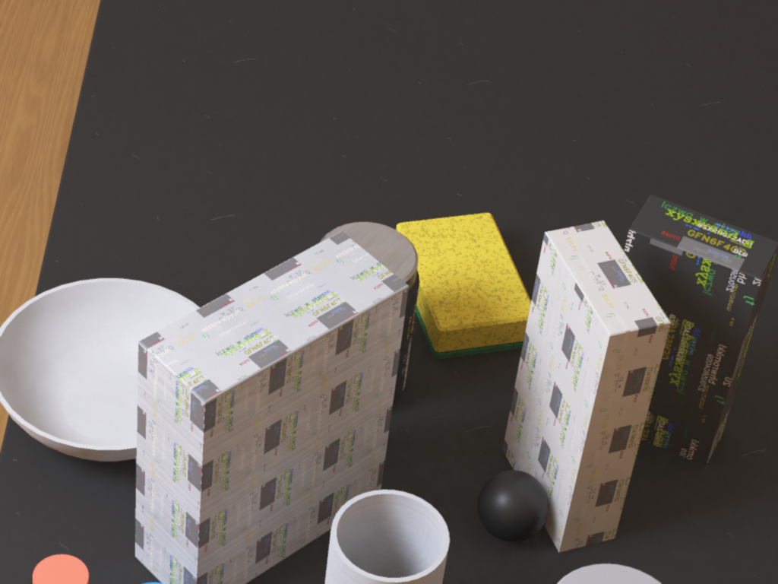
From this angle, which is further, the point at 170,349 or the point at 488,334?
the point at 488,334

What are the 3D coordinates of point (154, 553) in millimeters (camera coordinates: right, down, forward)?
(-142, 159, 1279)

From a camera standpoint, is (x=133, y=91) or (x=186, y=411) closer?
(x=186, y=411)

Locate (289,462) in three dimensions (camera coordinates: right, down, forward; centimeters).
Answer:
(-5.9, 10.1, 124.7)

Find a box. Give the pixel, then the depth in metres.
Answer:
(584, 381), 1.248 metres

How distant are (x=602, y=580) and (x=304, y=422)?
196mm

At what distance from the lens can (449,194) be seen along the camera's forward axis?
1578 mm

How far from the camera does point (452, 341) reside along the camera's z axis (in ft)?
4.730

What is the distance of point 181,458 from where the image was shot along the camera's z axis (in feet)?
3.921

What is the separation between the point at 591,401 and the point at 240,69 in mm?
538

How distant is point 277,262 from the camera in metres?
1.507

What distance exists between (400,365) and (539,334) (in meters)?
0.125

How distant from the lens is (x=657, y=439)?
1407mm

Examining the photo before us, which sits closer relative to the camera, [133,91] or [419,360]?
[419,360]

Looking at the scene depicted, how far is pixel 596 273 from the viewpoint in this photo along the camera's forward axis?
4.062 feet

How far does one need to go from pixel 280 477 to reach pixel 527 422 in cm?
18.2

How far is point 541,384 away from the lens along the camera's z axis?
4.303ft

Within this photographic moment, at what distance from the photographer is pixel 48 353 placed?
1.400 metres
